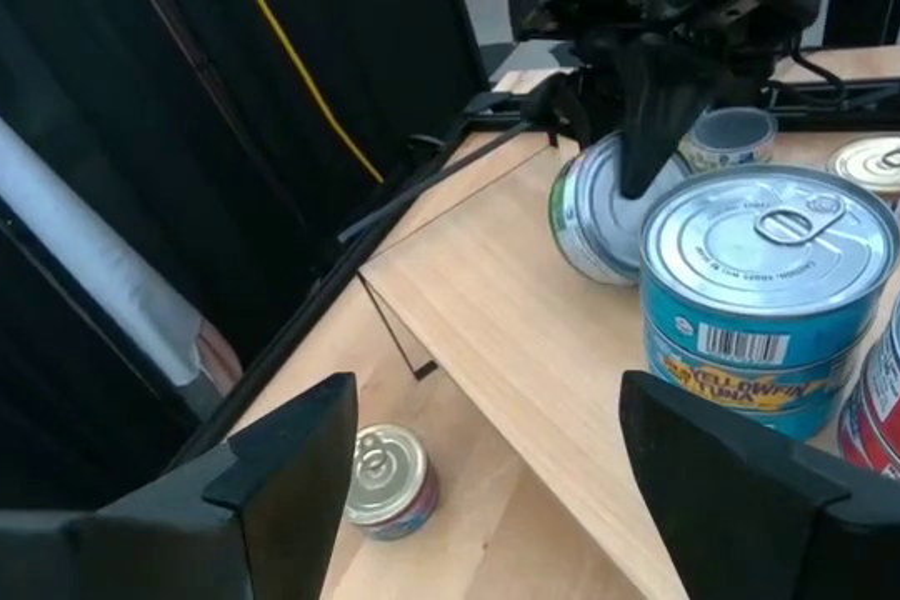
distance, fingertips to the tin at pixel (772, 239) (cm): 16.1
